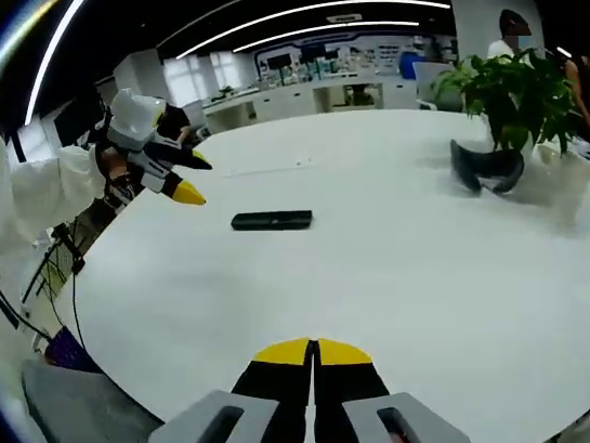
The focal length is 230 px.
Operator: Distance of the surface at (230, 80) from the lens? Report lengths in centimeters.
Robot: 439.9cm
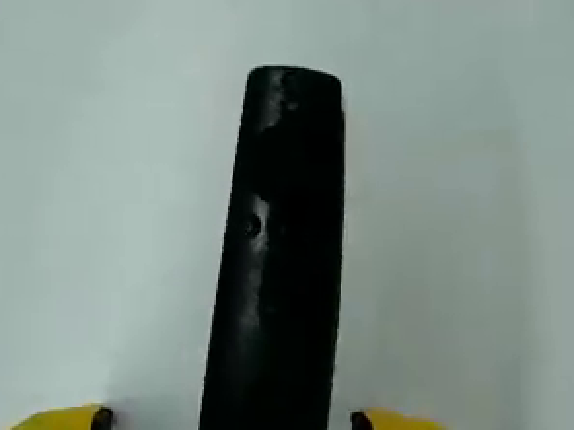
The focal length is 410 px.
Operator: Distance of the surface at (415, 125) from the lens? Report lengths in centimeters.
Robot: 17.0cm
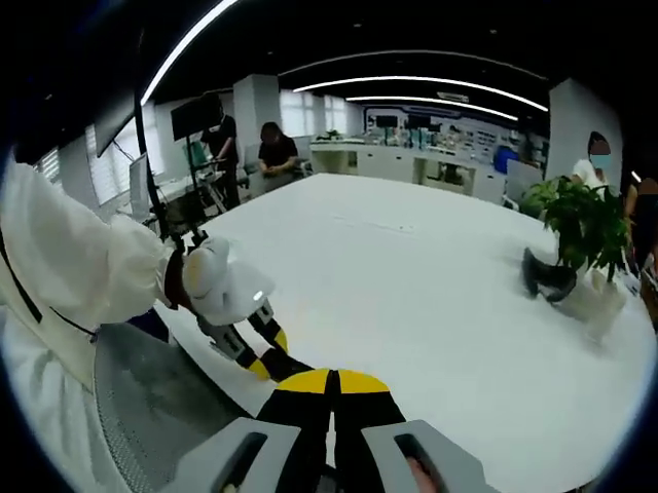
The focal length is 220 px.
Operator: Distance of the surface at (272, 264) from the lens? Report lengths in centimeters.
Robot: 48.9cm
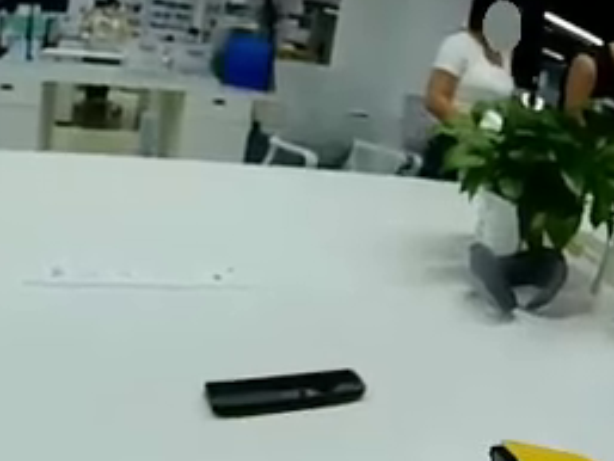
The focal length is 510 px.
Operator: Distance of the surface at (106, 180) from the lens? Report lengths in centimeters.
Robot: 88.8cm
